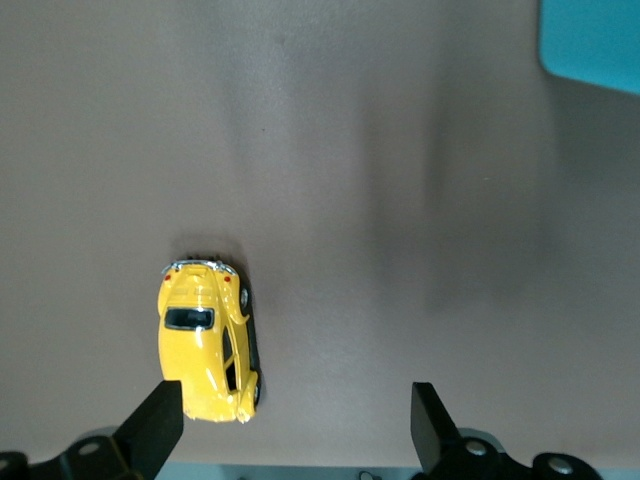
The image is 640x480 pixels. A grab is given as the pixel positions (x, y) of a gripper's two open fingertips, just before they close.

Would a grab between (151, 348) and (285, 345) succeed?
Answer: Yes

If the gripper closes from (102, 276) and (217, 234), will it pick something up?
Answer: No

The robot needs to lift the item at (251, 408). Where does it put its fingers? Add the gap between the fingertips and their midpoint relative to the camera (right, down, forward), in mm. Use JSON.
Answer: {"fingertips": [[143, 328], [287, 342]], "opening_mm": 86, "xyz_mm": [-63, 52, 224]}

